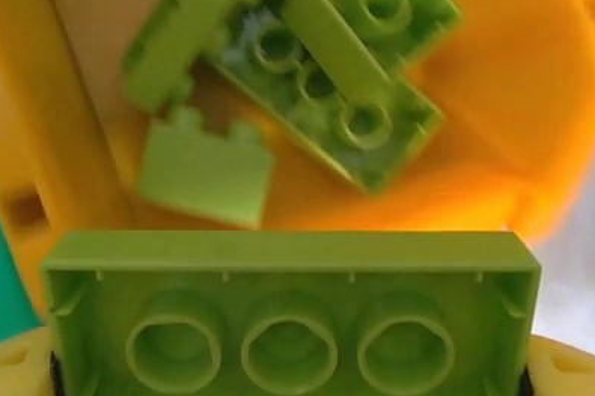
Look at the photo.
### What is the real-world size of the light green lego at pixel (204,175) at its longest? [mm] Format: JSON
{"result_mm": 32}

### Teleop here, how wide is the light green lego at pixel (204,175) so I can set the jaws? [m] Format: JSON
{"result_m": 0.021}

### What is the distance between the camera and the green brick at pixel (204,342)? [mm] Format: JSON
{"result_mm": 82}

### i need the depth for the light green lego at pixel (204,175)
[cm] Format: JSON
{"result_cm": 14.7}

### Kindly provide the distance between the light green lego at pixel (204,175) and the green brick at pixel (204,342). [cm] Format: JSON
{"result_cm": 6.8}

